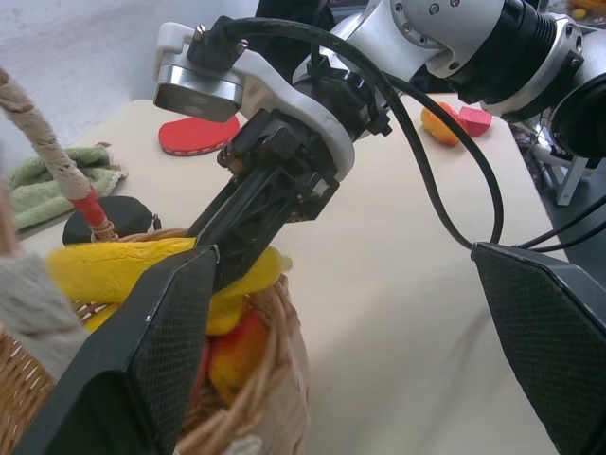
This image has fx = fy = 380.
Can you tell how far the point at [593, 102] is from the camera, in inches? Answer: 8.7 in
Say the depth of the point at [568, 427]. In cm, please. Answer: 6.5 cm
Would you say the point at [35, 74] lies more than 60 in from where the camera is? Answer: No
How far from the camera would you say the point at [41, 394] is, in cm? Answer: 25.0 cm
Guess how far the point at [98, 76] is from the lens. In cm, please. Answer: 81.8 cm
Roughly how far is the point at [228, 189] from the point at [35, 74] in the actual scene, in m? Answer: 0.754 m
